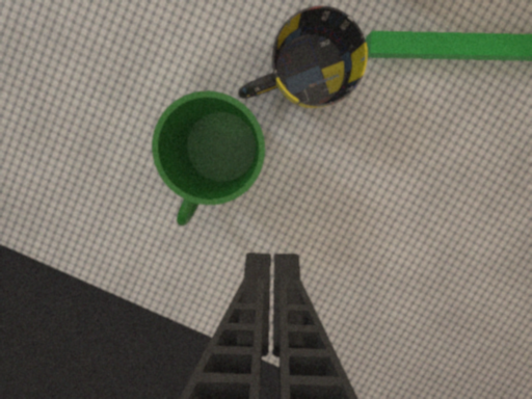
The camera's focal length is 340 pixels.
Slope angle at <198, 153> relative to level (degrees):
0 degrees
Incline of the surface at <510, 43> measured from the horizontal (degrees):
0 degrees
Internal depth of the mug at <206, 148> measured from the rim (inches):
3.6 in
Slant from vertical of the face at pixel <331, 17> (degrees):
2 degrees
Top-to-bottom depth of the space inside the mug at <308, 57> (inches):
2.3 in
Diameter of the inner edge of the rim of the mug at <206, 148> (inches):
3.2 in
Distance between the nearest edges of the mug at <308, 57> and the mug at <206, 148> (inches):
0.3 in
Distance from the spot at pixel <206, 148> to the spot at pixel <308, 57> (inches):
5.5 in
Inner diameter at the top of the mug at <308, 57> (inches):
3.1 in
